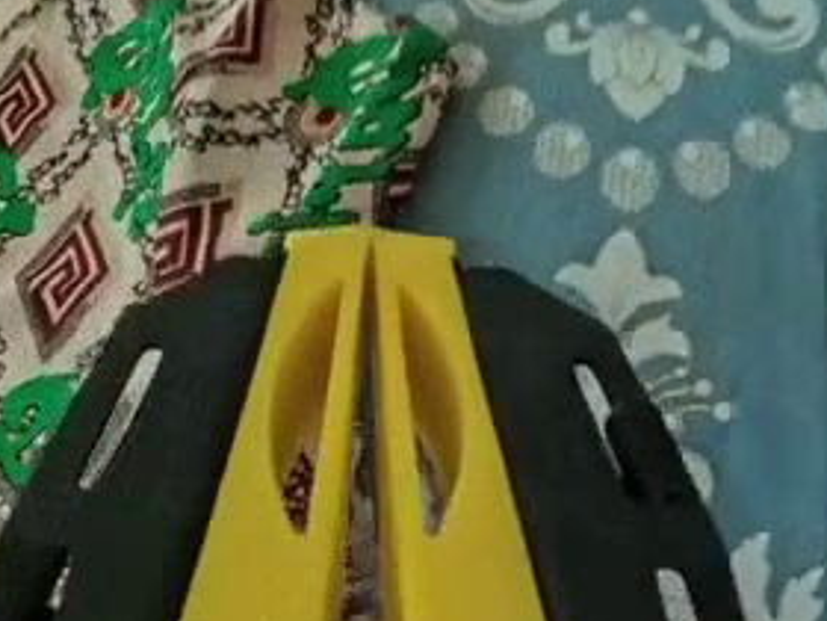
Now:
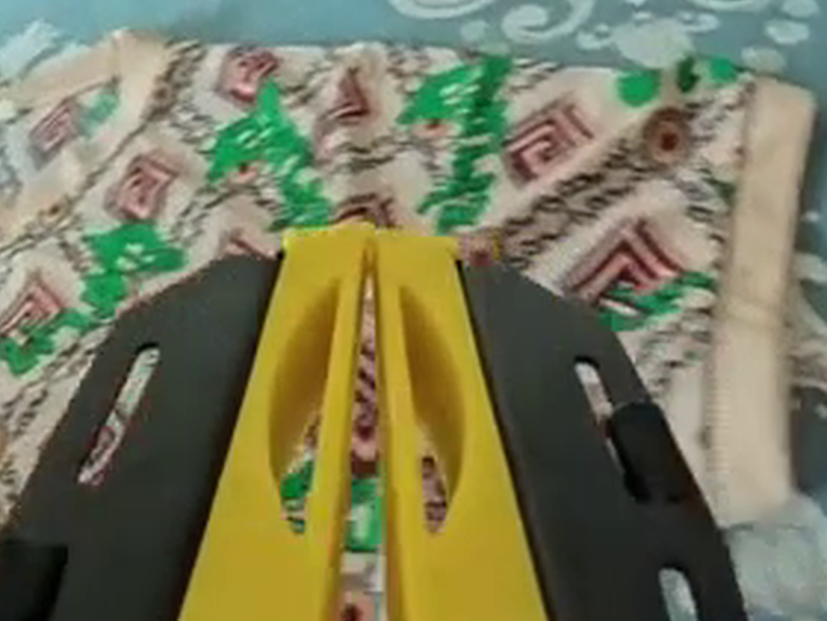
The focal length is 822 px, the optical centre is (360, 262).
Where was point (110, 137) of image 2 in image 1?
[2, 10]
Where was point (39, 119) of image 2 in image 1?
out of view
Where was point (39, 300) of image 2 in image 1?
out of view
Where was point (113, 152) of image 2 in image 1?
out of view
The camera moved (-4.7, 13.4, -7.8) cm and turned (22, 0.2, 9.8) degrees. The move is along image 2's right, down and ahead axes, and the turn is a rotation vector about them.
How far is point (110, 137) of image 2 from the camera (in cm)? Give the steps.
In image 1: (2, 10)
Lens distortion: too large to triangulate
Depth ≈ 46.9 cm
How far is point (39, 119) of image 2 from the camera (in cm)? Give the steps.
In image 1: out of view, so can't triangulate
Depth ≈ 50.8 cm
